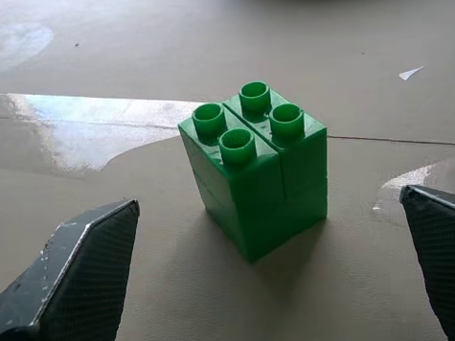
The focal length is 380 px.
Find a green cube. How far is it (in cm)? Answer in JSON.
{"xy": [255, 166], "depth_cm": 10.4}
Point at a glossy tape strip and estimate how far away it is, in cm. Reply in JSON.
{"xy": [56, 125], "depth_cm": 23.0}
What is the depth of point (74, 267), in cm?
6.6
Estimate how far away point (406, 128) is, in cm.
16.9
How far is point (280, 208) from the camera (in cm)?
11.9
